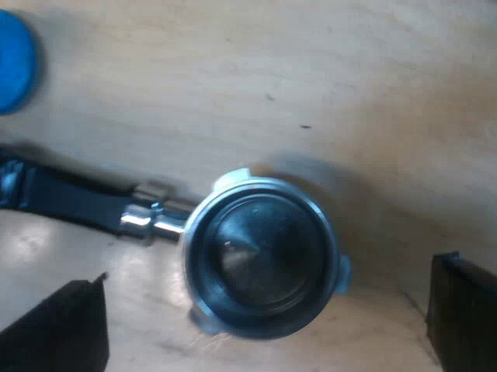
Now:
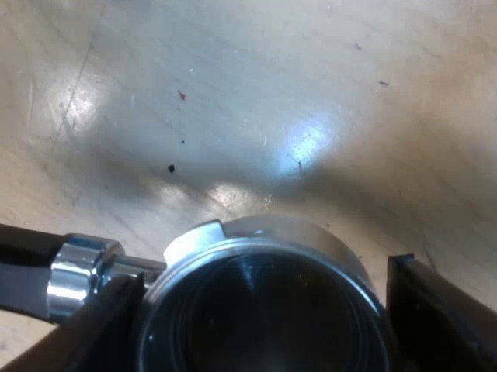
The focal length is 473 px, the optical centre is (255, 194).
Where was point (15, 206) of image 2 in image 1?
out of view
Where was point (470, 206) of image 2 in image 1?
[437, 231]
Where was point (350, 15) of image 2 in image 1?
[254, 69]
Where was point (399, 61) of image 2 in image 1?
[316, 102]
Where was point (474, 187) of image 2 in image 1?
[433, 210]
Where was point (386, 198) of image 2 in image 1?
[346, 245]
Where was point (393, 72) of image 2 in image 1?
[313, 114]
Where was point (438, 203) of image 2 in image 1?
[402, 237]
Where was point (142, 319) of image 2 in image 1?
on the gripper
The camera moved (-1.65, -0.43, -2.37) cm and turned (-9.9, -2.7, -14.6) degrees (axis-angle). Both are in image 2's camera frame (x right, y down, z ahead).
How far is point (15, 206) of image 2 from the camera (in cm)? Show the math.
Match in image 1: out of view, so can't triangulate
Depth ≈ 27.7 cm
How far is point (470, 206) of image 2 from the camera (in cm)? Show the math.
Match in image 1: (437, 231)
Lens distortion: small
Corrected for the turn = (437, 231) rotated by (9.9, 2.7, 14.6) degrees = (456, 198)
Shift in x = 456 − 470 = -14 px
Pixels from centre = 456 − 255 = 201 px
Depth = (focal length × move right − pixels from centre × move ahead) / shift = (473 × (-1.65) − 201 × (-2.37)) / (-14) = (-780.45 − (-476.37)) / (-14) = -304.08 / (-14) = 21.7 cm
